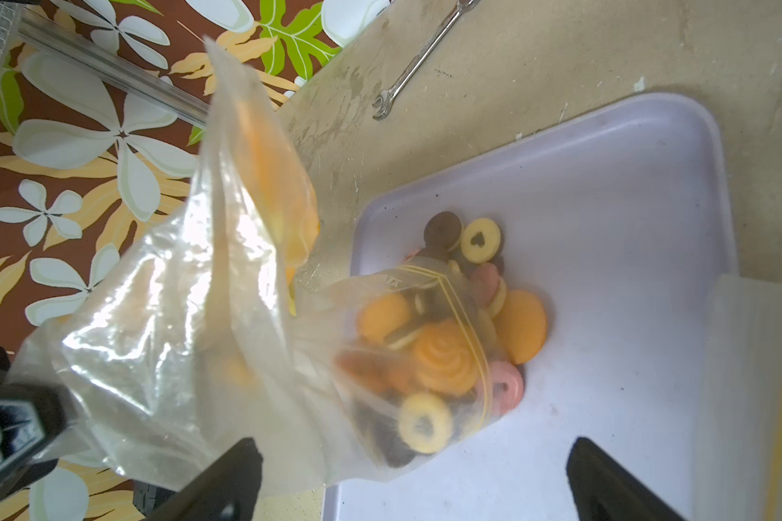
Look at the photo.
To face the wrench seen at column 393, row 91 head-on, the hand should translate 0.02 meters to the left and 0.10 meters up.
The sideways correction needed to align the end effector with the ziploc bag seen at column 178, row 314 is 0.08 meters to the left.
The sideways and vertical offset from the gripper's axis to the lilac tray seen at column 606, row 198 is 0.11 meters to the right and 0.05 meters up.
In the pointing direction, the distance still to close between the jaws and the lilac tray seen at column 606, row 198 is 0.12 meters.
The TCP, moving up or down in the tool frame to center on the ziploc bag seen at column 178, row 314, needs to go 0.03 meters up.
